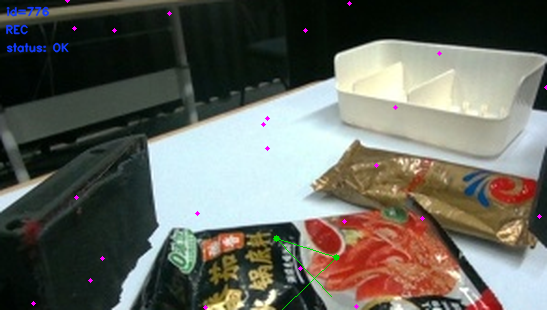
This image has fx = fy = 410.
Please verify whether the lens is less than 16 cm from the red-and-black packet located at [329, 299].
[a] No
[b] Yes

[a]

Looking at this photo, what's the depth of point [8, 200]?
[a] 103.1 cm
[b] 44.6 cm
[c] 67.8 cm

[b]

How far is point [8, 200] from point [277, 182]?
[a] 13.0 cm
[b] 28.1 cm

[b]

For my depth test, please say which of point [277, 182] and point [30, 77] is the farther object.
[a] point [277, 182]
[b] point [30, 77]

[b]

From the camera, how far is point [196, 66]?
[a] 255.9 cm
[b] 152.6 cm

[a]

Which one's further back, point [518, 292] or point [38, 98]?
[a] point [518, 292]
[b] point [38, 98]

[b]

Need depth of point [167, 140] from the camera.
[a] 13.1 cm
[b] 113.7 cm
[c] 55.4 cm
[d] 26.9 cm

[c]

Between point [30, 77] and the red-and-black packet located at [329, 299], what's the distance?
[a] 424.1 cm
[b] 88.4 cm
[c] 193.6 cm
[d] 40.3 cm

[c]

